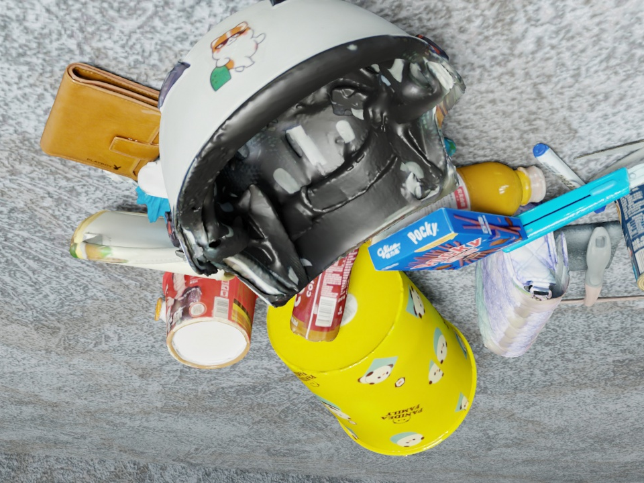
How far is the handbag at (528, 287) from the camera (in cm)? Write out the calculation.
Edges: (522, 246), (522, 354)
Real size across the line of sight ≈ 12.8 cm
Apparent size = 354 − 246 = 108 px
Focal length ≈ 620 px
Depth = focal length × real size / apparent size = 620 × 12.8 / 108 = 73.5 cm
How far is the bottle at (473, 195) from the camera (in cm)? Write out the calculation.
Edges: (381, 231), (544, 196)
Real size across the line of sight ≈ 17.0 cm
Apparent size = √((544 − 381)² + (231 − 196)²) = 167 px
Depth = focal length × real size / apparent size = 620 × 17.0 / 167 = 63.1 cm
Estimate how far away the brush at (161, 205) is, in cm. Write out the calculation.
Edges: (144, 205), (451, 139)
Real size across the line of sight ≈ 31.7 cm
Apparent size = √((451 − 144)² + (205 − 139)²) = 314 px
Depth = focal length × real size / apparent size = 620 × 31.7 / 314 = 62.6 cm
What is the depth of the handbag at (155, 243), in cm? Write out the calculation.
Edges: (69, 251), (233, 276)
Real size across the line of sight ≈ 17.4 cm
Apparent size = √((233 − 69)² + (276 − 251)²) = 166 px
Depth = focal length × real size / apparent size = 620 × 17.4 / 166 = 65.0 cm
